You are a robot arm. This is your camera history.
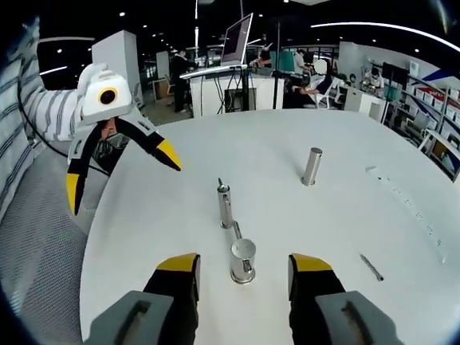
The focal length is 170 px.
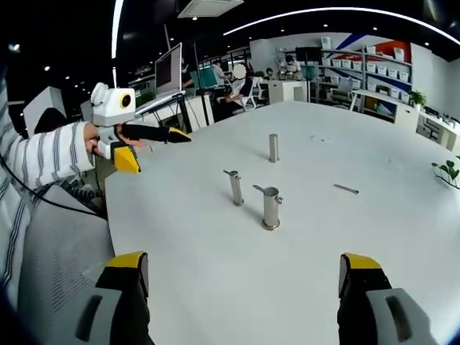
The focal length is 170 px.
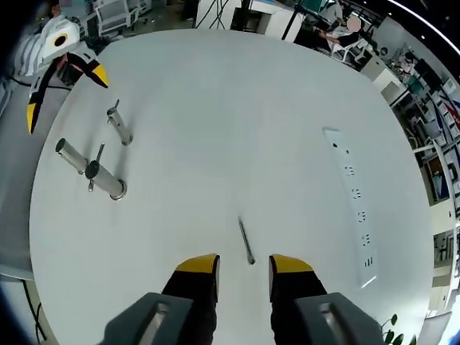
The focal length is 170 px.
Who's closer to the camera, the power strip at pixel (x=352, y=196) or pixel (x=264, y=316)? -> Pixel (x=264, y=316)
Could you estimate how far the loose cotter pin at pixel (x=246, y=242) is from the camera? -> 7.0 inches
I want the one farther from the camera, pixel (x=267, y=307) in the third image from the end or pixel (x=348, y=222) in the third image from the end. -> Pixel (x=348, y=222) in the third image from the end
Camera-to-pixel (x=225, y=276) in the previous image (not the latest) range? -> 7.2 inches
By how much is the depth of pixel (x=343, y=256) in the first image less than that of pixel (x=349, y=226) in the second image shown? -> 1.6 inches
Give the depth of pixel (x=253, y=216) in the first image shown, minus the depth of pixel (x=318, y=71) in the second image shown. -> -159.3 inches
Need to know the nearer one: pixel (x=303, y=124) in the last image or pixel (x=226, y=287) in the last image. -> Pixel (x=226, y=287) in the last image
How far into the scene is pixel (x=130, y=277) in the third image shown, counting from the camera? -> 5.5 inches
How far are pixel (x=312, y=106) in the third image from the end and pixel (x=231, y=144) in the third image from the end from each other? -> 90.2 inches
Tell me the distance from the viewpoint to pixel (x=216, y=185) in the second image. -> 13.8 inches
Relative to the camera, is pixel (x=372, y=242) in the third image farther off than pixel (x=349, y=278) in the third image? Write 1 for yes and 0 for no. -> 1
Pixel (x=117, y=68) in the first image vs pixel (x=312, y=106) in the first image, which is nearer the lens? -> Pixel (x=312, y=106) in the first image
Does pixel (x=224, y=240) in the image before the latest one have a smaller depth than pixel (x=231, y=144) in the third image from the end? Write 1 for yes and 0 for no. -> 1
